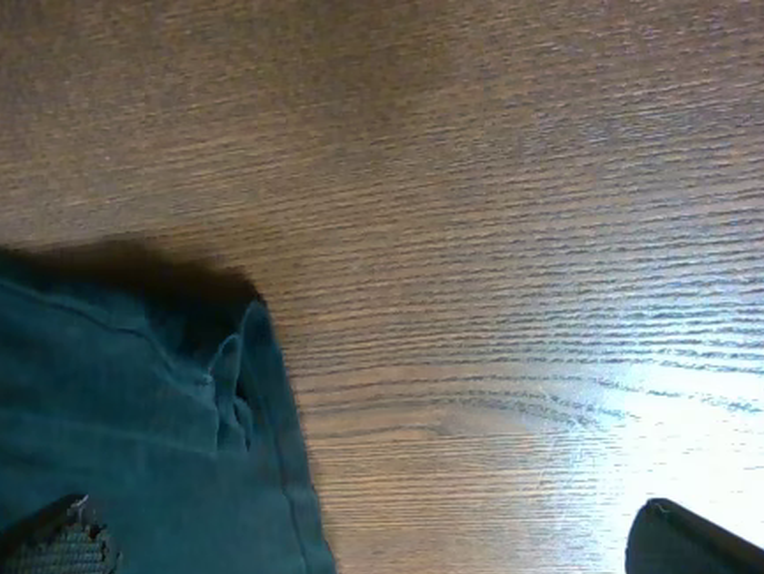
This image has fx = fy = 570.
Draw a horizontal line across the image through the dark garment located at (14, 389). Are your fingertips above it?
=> No.
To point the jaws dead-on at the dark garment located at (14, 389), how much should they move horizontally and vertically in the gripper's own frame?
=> 13.1 cm left; 4.1 cm down.
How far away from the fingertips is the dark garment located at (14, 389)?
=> Roughly 17.4 cm.
